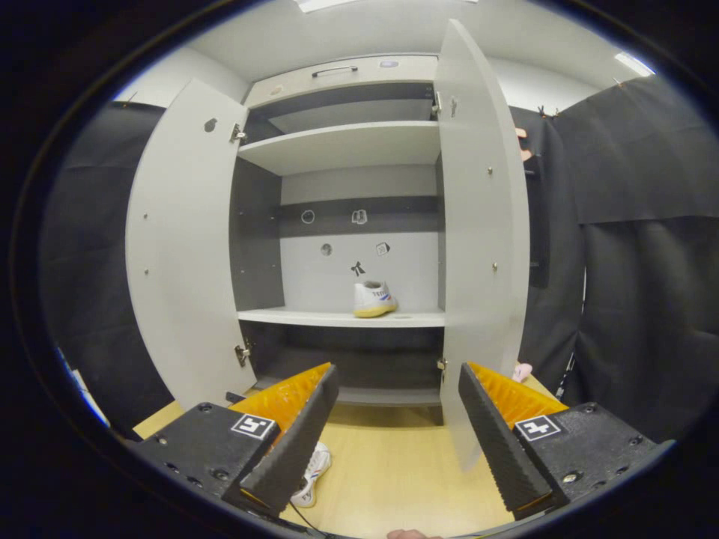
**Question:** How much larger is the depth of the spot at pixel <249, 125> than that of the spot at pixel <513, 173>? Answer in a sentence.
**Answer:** Subtracting the depth of the spot at pixel <513, 173> from that of the spot at pixel <249, 125> gives 33.5 centimetres.

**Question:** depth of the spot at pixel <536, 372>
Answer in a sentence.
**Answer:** The depth at the spot at pixel <536, 372> is 83.4 centimetres.

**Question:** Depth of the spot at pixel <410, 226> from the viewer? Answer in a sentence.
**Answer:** The spot at pixel <410, 226> has a depth from the camera of 68.7 centimetres.

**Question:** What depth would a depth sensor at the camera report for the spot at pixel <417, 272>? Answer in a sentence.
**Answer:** The range from the camera to the spot at pixel <417, 272> is 69.3 centimetres.

